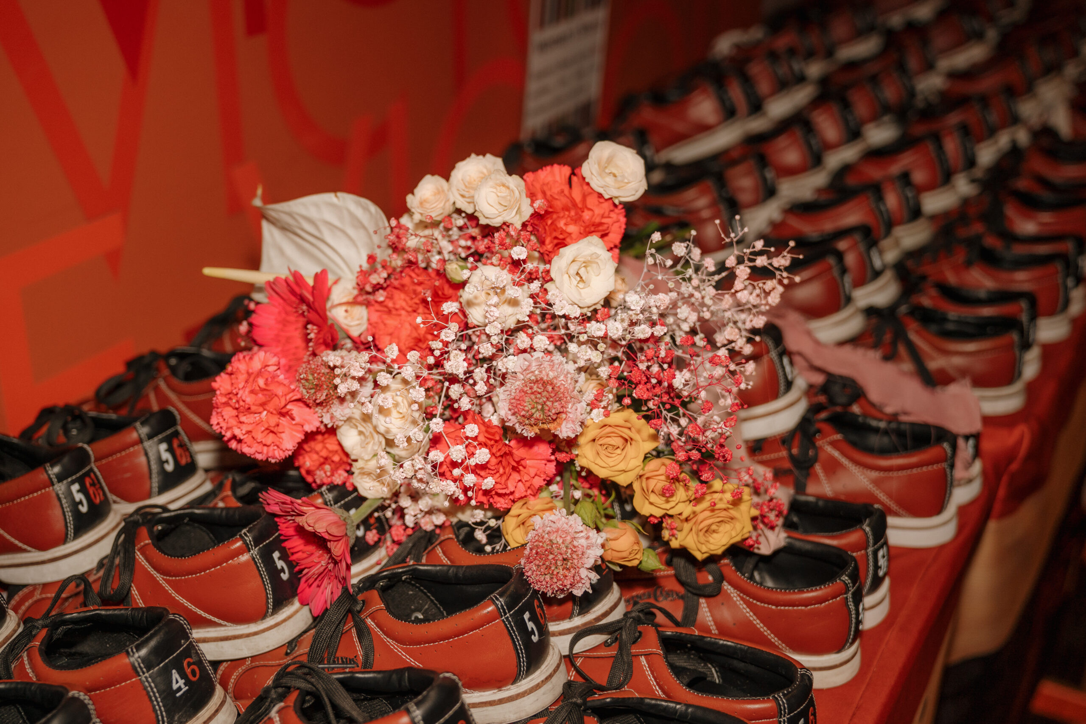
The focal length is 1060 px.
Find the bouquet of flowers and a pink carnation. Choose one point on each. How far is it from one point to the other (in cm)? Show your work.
Bouquet of flowers: pixel (512, 375), depth ≈ 66.4 cm
Pink carnation: pixel (260, 407), depth ≈ 69.8 cm
Difference across the image ≈ 16.8 cm
Depth difference = 69.8 − 66.4 = 3.4 cm
Distance = √(difference across the image² + depth difference²) = √(16.8² + 3.4²) = 17.1 cm
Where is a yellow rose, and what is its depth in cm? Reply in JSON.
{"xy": [712, 522], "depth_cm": 68.0}
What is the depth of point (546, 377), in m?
0.650
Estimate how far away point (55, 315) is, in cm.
92.8
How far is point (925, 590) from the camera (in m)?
0.807
